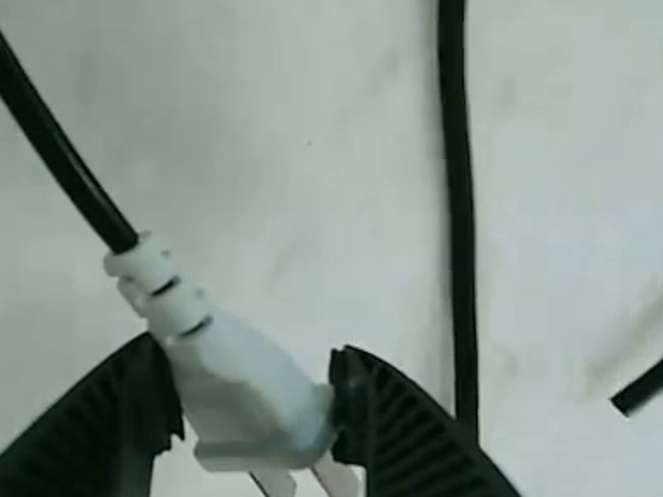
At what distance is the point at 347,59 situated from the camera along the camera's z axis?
159 mm

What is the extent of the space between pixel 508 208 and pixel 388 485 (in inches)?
3.37

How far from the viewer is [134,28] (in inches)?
6.04

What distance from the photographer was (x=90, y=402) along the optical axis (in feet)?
0.358

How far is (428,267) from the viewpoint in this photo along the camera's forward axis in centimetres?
16.9

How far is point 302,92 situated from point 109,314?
62 millimetres

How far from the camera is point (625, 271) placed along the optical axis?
0.570ft

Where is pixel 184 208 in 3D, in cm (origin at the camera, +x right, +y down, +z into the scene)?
(-3.1, -0.8, 16.1)

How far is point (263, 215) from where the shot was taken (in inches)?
6.42

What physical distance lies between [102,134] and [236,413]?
0.067 metres

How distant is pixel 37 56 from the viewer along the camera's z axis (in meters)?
0.152

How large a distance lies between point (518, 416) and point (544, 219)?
4.5 centimetres

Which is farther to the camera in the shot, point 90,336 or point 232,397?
point 90,336

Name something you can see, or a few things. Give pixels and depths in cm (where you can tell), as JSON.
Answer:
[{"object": "white two-prong plug", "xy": [229, 383], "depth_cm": 12.1}, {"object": "black cord", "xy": [11, 78]}]

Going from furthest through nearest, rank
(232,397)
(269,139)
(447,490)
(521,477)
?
(521,477) > (269,139) > (232,397) > (447,490)

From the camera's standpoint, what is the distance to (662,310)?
17.6 cm

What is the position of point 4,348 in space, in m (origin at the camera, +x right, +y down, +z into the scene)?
(-0.070, 0.021, 0.163)

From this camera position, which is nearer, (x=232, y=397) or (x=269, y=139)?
(x=232, y=397)
